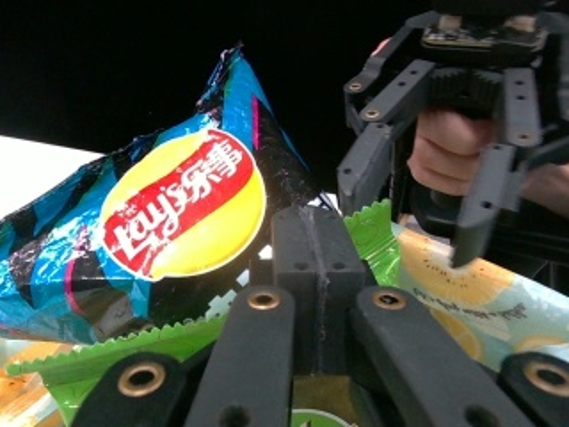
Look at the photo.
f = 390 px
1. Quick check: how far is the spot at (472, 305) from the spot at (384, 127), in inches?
3.4 in or so.
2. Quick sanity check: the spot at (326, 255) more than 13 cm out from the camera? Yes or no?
No
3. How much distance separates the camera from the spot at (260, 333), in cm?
Roughly 6.3 cm from the viewpoint.
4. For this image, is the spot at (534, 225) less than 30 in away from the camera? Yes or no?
Yes
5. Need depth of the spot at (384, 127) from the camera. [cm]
About 16.0 cm.
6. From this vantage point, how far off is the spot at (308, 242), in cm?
Estimated at 8.9 cm.
